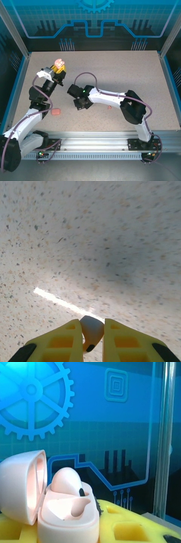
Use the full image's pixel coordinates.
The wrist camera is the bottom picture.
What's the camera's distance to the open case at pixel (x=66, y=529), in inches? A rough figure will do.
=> 2 inches
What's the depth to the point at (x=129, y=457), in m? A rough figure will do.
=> 0.82 meters
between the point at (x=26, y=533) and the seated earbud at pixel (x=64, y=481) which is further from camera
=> The seated earbud at pixel (x=64, y=481)
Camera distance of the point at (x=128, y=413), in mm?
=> 787 millimeters
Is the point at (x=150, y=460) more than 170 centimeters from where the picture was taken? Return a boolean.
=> False
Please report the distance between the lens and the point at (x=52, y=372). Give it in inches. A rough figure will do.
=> 22 inches
